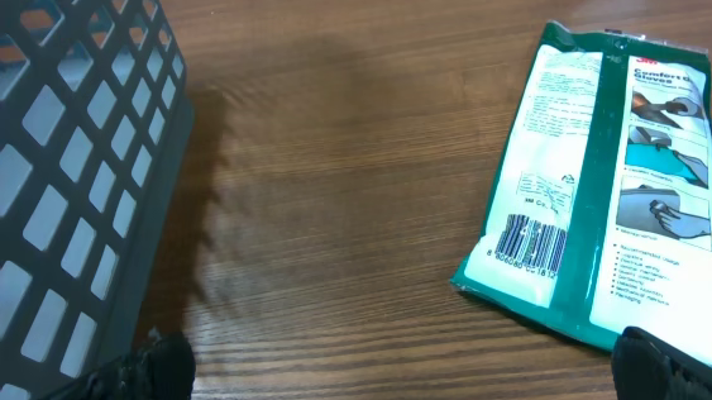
* **lateral correction for the teal-edged packet near x=597, y=257:** right 10.7cm
* **the teal-edged packet near x=597, y=257 ahead of fingertips along the tool axis:** 12.2cm
